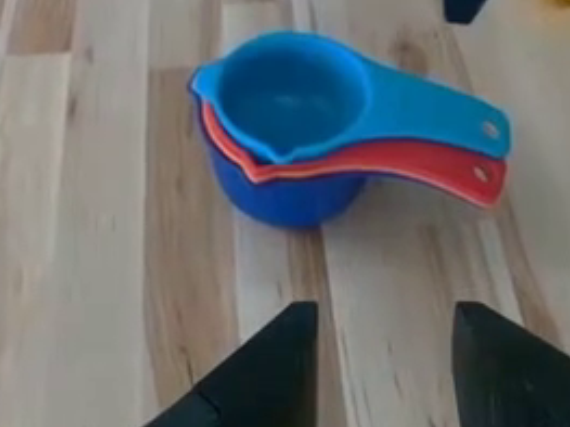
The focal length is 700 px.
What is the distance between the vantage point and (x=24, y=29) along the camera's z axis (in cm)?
42.8

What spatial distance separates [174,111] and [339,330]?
0.511 ft

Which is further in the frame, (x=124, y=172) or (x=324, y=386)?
(x=124, y=172)

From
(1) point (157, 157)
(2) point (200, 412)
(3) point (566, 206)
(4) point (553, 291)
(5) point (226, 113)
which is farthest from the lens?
(1) point (157, 157)

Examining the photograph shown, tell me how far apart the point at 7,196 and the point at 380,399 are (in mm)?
213

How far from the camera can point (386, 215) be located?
0.355m

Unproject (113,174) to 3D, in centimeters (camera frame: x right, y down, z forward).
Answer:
(-8.8, -2.0, 37.3)

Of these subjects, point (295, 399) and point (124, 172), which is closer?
point (295, 399)

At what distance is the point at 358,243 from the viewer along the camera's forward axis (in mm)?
348

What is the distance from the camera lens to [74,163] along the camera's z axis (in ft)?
1.236

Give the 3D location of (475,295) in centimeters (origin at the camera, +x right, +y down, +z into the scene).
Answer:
(9.2, 3.9, 33.1)

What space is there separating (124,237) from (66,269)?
31 millimetres

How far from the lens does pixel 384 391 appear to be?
12.17 inches

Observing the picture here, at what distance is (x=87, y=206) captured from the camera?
14.29 inches

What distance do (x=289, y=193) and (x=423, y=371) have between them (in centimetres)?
10.0

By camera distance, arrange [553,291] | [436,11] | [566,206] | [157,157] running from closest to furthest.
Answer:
[553,291] < [566,206] < [157,157] < [436,11]

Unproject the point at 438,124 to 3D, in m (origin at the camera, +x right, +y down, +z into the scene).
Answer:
(0.067, -0.038, 0.300)

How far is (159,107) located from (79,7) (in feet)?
0.318

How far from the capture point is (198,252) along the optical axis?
0.348 metres

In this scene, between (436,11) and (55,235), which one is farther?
(436,11)

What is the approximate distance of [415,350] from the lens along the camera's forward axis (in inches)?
12.54

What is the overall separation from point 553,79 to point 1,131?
311 mm

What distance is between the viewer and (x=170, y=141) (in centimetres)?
38.3
